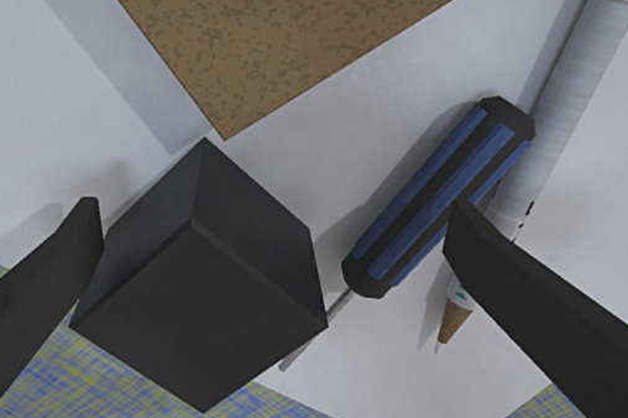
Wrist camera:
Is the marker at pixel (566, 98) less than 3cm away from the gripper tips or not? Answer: No.
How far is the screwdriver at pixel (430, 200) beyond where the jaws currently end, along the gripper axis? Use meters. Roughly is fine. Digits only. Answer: 0.01
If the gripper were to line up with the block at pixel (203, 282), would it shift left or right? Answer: left
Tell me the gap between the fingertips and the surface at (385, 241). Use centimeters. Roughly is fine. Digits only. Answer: 4
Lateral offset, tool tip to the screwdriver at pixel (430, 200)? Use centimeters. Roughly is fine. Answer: 5 right
